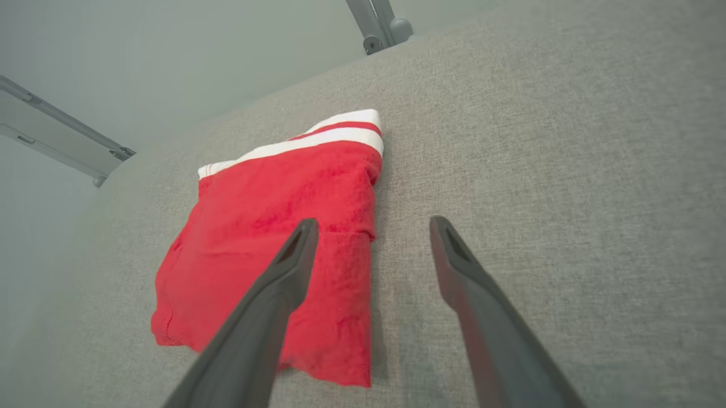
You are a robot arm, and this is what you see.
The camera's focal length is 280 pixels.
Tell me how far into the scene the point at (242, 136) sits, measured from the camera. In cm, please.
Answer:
I'd estimate 32.7 centimetres.
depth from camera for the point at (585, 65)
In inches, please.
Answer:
7.1 inches.
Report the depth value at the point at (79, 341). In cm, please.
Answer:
It's 29.5 centimetres away.
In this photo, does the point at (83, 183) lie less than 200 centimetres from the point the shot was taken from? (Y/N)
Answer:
Y
